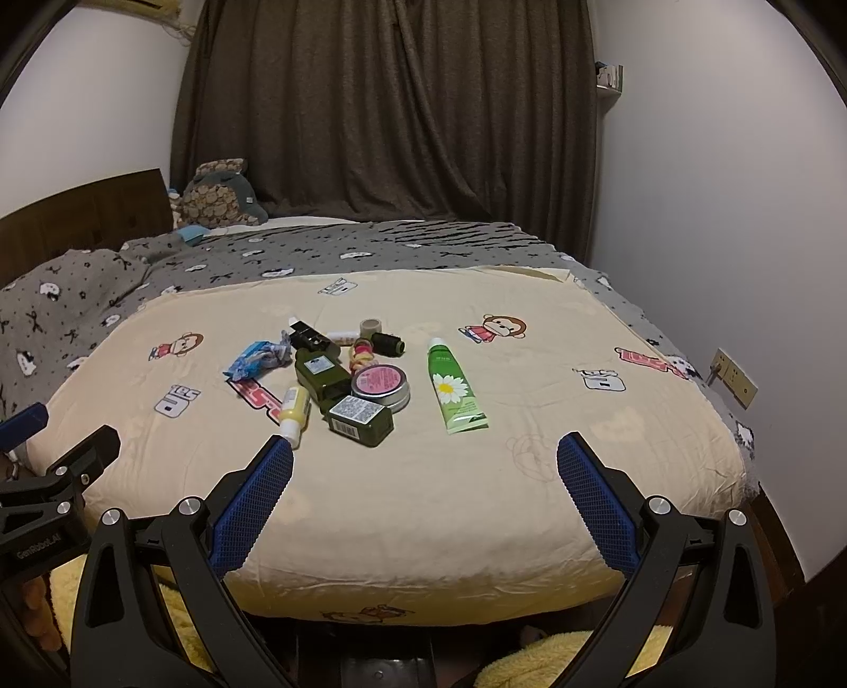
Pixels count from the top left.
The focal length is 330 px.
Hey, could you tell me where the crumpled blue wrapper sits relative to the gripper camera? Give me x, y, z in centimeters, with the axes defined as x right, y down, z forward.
-22.3, 1.7, 40.3
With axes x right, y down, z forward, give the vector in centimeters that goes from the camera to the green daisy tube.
4.0, 4.9, 37.9
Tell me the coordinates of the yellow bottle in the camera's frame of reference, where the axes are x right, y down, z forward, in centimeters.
-13.6, 6.7, 32.5
